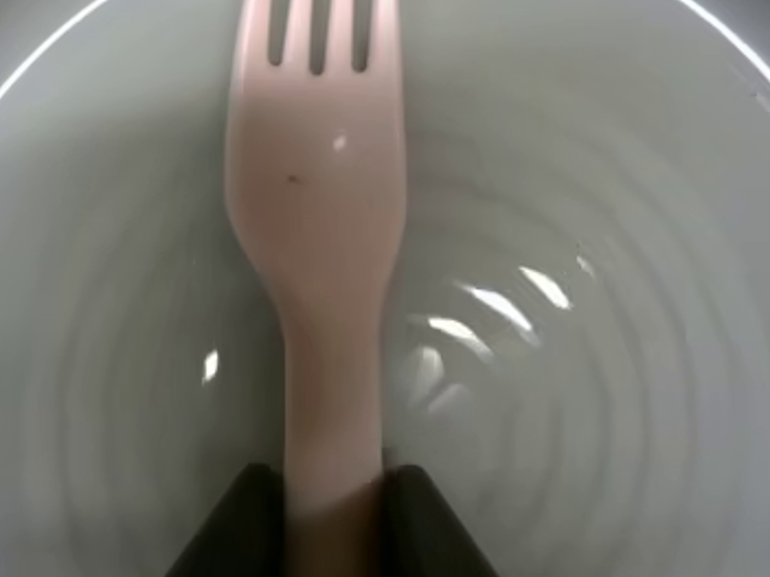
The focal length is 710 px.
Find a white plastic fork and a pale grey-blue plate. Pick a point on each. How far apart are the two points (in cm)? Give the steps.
White plastic fork: pixel (316, 112), depth ≈ 10.3 cm
Pale grey-blue plate: pixel (687, 290), depth ≈ 10.8 cm
Gap in the image plane ≈ 6.2 cm
Depth gap = 10.8 − 10.3 = 0.5 cm
Straight-line distance = √(gap in the image plane² + depth gap²) = √(6.2² + 0.5²) = 6.2 cm
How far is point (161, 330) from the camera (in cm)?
10.7
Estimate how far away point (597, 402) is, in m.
0.107
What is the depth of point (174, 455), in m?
0.106
